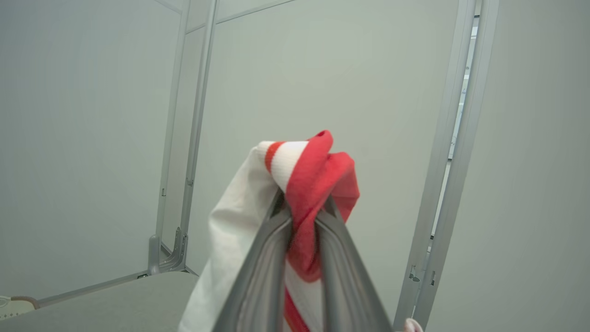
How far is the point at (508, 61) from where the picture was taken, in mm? 457 millimeters.
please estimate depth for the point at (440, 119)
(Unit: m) 0.514 meters.
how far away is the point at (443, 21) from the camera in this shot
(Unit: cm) 50.8 centimeters.
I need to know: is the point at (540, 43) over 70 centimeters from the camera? No.
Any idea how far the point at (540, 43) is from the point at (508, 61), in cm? 6.1 centimeters.
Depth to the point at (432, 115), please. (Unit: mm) 525 millimeters.
